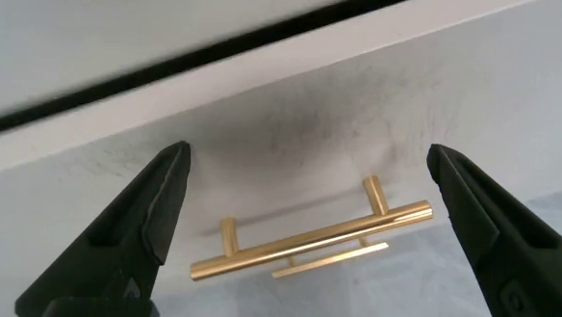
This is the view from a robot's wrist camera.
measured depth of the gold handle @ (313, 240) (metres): 0.205
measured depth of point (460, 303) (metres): 0.544
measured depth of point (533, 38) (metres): 0.143
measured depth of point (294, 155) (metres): 0.188
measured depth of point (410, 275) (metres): 0.587
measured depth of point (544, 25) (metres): 0.141
